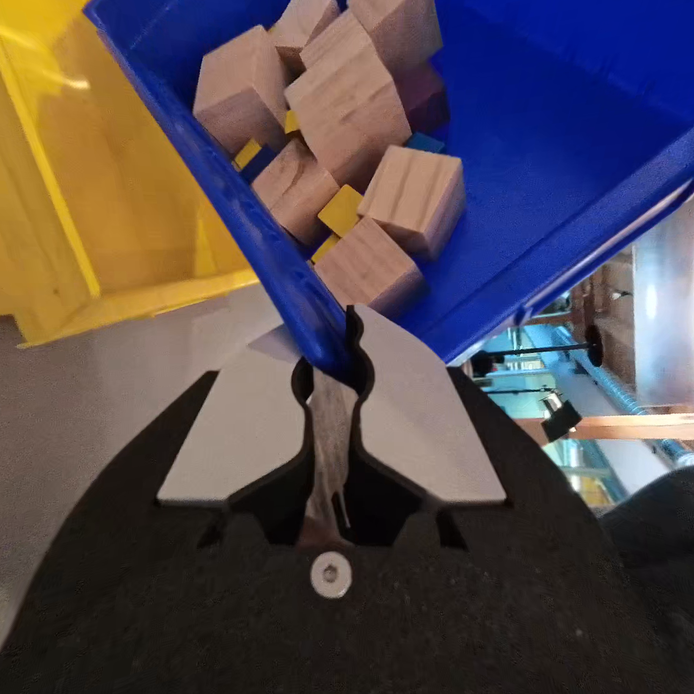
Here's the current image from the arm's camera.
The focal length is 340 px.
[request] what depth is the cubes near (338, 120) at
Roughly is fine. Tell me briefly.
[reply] Estimated at 171 mm.
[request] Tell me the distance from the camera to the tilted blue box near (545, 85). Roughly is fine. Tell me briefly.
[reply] 188 mm, roughly.
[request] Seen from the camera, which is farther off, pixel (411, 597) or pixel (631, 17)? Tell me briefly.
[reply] Farther: pixel (631, 17)
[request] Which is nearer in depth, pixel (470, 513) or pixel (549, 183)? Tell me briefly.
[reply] Pixel (470, 513), by the look of it.
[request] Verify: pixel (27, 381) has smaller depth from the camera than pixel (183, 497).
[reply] No.
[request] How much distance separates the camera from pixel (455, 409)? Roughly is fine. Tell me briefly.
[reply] The camera is 83 mm from pixel (455, 409).
